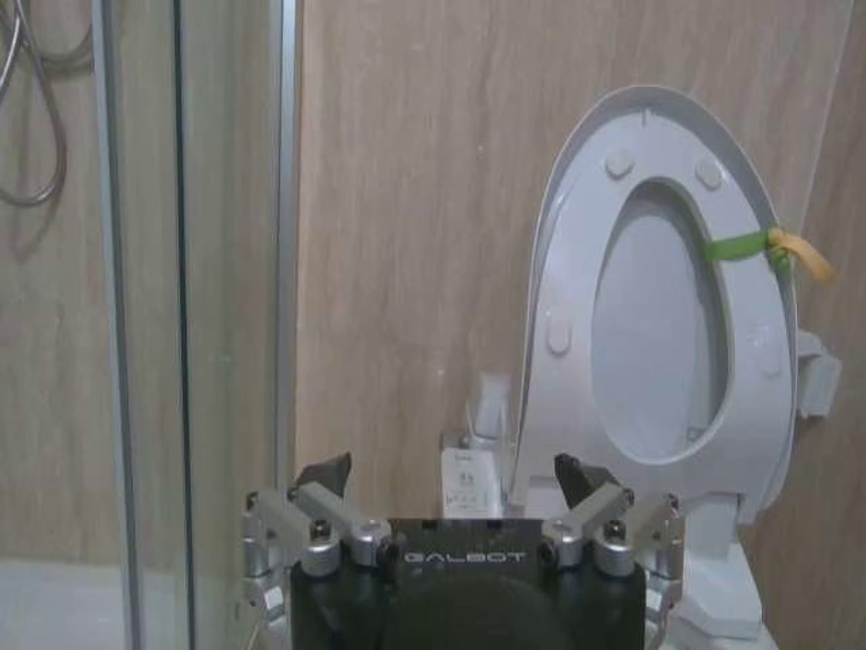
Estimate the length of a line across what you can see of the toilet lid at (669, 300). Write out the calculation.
Real span ~ 37.0 cm
Opposite edges: (531, 289), (795, 311)
Span in pixels = sqrt((795 - 531)**2 + (311 - 289)**2) = 265 px
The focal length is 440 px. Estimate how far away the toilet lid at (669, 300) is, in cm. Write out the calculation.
Distance = focal length * real span / span in pixels = 440 * 37.0 / 265 = 61.4 cm
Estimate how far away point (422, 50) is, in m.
0.84
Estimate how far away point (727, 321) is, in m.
0.60
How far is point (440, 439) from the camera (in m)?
0.97
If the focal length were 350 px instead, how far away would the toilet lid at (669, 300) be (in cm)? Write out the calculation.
Distance = focal length * real span / span in pixels = 350 * 37.0 / 265 = 48.9 cm
